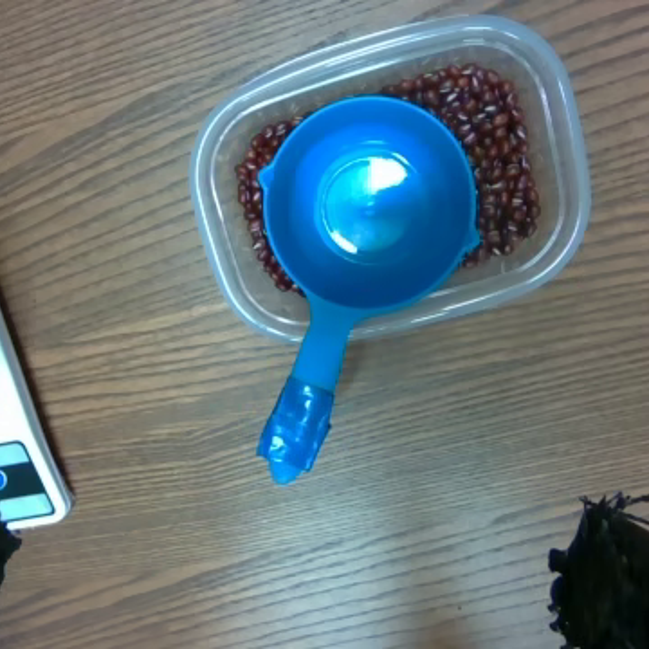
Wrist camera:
Looking at the image, is the bowl at 357,65 situated on the gripper's left or right? Pretty sure it's right.
How far left or right, up or down, and forward or back must the fingertips move to reach the blue scoop at 370,186, in m? That's 0.034 m right, 0.018 m up and 0.192 m forward.
Compute the distance along the gripper's forward axis from the finger tips to the bowl at 357,65. I need it in m. The bowl at 357,65: 0.187 m.
